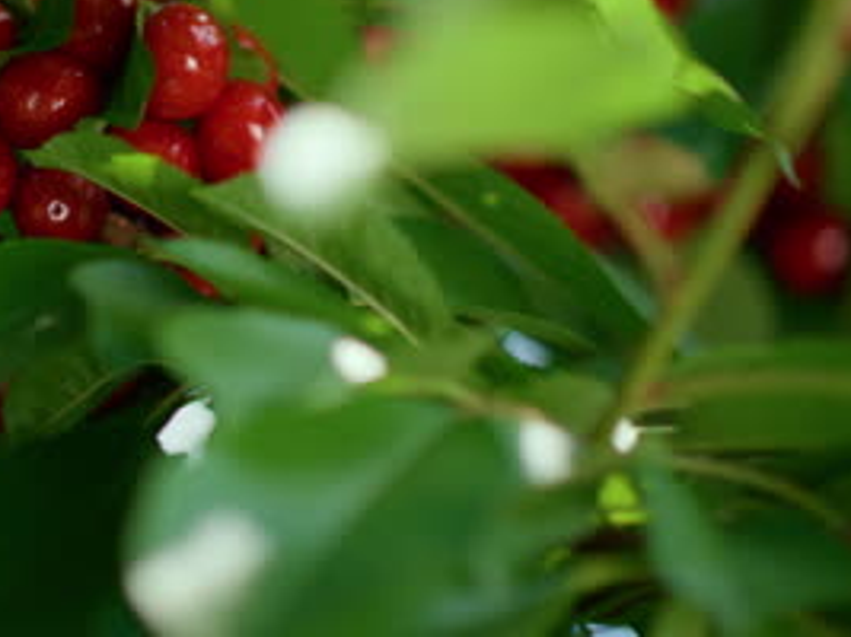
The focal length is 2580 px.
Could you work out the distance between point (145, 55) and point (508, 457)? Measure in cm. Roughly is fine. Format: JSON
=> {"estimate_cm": 14}
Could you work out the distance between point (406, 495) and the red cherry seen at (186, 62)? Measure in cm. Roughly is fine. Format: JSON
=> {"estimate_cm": 14}
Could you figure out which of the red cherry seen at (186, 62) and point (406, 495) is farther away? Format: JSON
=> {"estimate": "red cherry seen at (186, 62)"}
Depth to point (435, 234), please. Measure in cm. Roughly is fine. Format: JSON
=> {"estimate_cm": 49}
